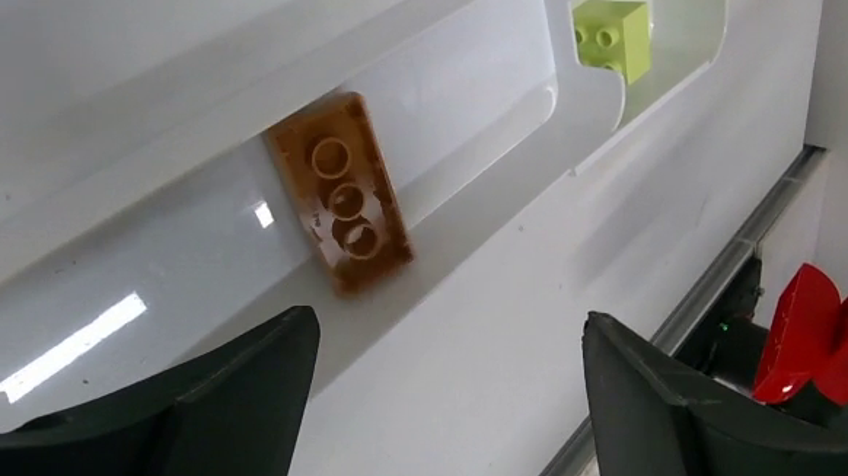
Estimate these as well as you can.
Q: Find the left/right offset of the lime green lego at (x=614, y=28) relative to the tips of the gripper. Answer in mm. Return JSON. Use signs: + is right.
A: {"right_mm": 70}
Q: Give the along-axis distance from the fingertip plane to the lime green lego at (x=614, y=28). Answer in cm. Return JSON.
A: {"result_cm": 15.5}
